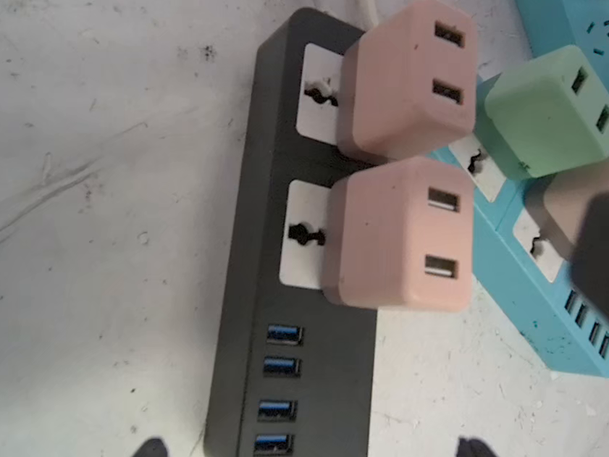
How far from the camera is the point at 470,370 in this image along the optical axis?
24.0 cm

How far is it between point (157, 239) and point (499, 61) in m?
0.213

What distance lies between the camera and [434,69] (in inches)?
5.66

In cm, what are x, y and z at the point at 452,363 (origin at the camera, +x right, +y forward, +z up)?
(7.1, 23.5, -5.9)

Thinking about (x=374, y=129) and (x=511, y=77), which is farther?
(x=511, y=77)

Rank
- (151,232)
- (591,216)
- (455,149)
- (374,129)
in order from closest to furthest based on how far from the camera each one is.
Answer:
(591,216), (374,129), (151,232), (455,149)

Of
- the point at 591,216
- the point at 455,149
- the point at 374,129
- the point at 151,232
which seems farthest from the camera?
the point at 455,149

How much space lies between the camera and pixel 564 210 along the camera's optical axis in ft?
0.681

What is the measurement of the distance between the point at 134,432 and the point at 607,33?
301mm

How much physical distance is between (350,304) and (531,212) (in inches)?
4.46

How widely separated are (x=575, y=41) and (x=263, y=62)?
0.184 m

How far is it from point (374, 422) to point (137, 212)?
0.126m

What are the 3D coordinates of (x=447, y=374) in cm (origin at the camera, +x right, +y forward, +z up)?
(6.7, 23.3, -6.3)

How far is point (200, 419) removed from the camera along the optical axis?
0.181 metres

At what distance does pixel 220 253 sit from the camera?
0.189 meters

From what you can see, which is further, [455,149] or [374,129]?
[455,149]

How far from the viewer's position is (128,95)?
0.582ft

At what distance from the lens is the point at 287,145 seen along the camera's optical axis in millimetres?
171

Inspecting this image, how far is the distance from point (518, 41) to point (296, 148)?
0.189 m

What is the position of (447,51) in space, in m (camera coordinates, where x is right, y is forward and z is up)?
(0.044, 0.147, 0.052)

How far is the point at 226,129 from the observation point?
19.4cm

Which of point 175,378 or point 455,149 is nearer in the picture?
point 175,378

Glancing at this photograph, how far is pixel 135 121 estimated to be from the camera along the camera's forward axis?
178 mm
